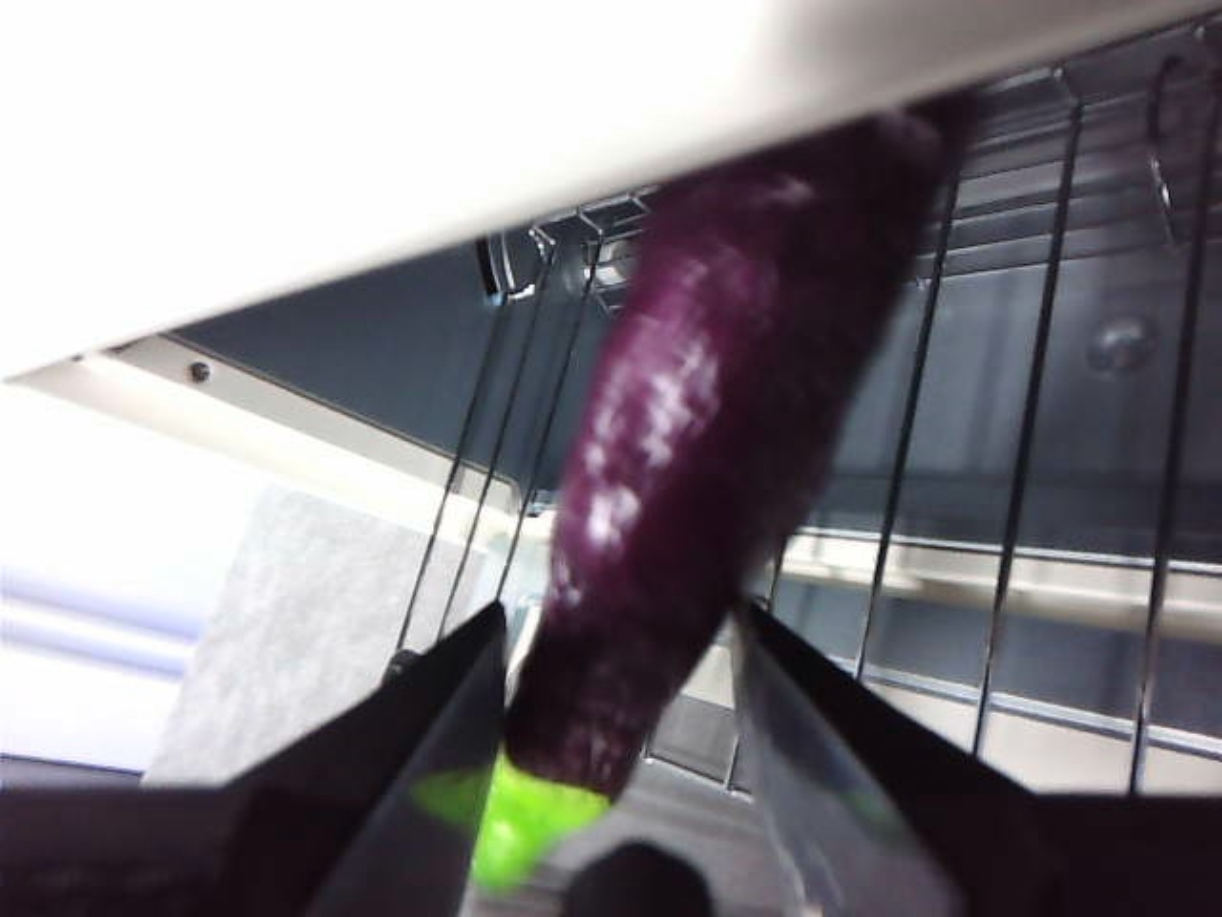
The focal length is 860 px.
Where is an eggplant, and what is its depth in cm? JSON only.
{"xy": [774, 256], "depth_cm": 8.7}
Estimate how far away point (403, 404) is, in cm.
28.3
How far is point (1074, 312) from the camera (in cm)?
21.1
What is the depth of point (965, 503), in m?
0.219
